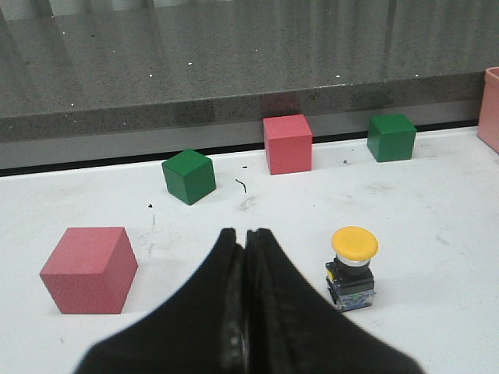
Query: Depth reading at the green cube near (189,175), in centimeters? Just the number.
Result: 47.8
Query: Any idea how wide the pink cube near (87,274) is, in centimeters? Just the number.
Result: 9.1
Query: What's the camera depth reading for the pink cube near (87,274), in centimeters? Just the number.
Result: 33.9
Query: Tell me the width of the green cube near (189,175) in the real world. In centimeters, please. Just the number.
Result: 6.9
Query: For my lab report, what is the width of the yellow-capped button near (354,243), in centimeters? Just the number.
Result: 3.7
